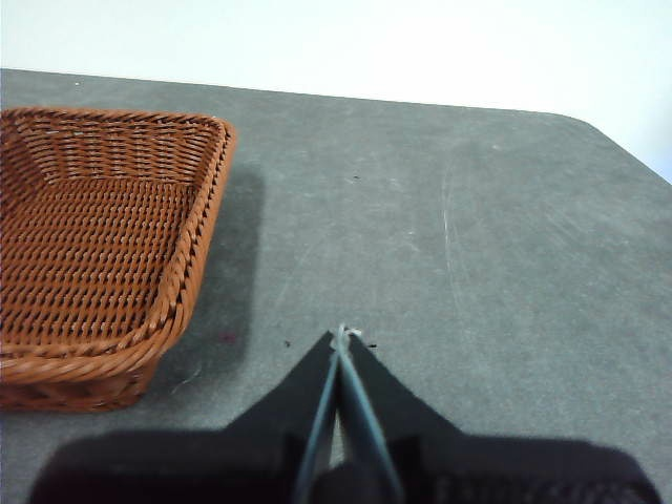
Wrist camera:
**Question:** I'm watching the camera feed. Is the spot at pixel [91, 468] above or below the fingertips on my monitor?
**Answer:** below

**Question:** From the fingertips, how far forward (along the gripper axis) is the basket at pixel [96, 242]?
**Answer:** roughly 8.0 in

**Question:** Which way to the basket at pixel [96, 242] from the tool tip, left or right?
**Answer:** left

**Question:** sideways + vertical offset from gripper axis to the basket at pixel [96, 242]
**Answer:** left by 7.0 in, then down by 1.8 in

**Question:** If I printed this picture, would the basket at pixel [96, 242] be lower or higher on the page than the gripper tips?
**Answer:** higher

